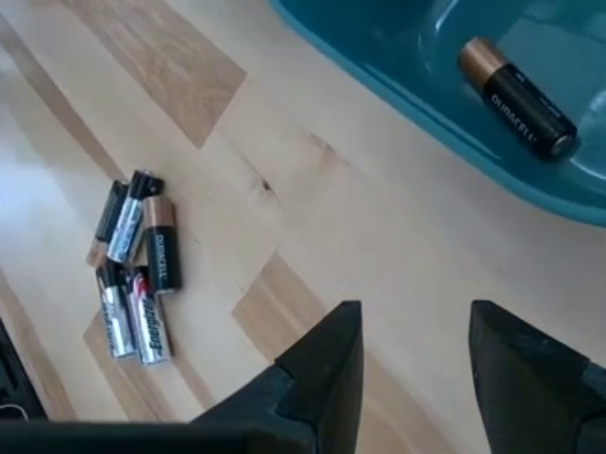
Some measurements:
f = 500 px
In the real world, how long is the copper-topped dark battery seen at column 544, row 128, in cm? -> 5.1
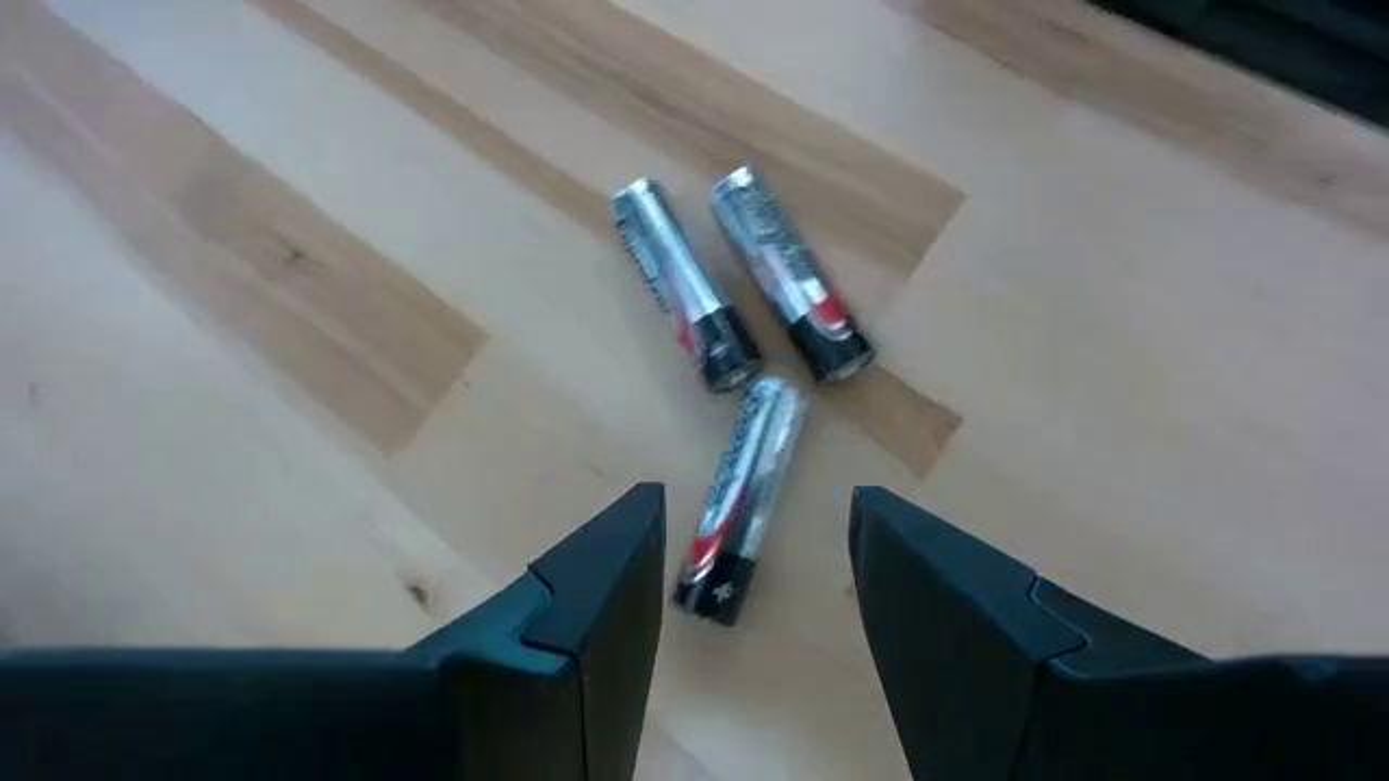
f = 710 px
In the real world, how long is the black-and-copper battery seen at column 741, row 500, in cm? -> 4.9
